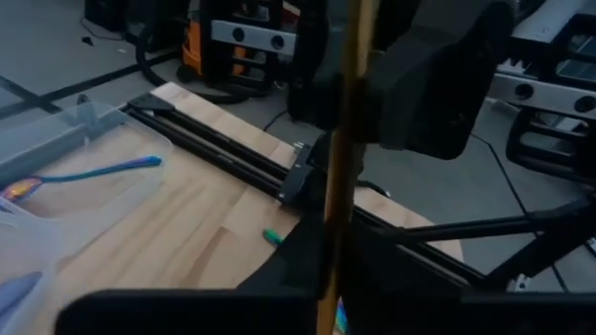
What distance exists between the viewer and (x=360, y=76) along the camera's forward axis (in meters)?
0.086

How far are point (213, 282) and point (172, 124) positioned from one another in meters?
0.326

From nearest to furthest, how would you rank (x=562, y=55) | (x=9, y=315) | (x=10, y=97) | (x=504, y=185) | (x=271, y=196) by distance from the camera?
(x=562, y=55) < (x=9, y=315) < (x=271, y=196) < (x=10, y=97) < (x=504, y=185)

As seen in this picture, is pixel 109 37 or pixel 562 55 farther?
pixel 109 37

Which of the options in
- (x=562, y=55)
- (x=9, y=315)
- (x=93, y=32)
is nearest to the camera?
(x=562, y=55)

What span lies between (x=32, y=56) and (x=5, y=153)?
2.100 meters

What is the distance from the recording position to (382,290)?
0.060 meters

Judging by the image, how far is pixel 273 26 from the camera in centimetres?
15.6

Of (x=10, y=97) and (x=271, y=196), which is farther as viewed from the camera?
(x=10, y=97)

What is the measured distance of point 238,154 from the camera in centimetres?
61.5

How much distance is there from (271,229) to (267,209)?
44 mm

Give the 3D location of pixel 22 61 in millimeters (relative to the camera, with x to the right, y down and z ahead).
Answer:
(-1620, -622, 1898)

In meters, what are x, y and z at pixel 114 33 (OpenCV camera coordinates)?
(-1.477, -1.082, 2.594)

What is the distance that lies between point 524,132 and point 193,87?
8.266ft

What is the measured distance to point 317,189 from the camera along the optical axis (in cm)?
57.2

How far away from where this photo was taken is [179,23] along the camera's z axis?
8.679ft

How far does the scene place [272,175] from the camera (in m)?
0.611

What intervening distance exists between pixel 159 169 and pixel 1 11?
2646 mm

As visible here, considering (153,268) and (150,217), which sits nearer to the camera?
(153,268)

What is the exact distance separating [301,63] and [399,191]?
8.339ft

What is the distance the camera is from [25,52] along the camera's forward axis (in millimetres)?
1968

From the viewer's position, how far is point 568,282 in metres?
2.611

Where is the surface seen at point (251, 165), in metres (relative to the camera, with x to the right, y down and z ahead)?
(-0.088, -0.003, 0.611)
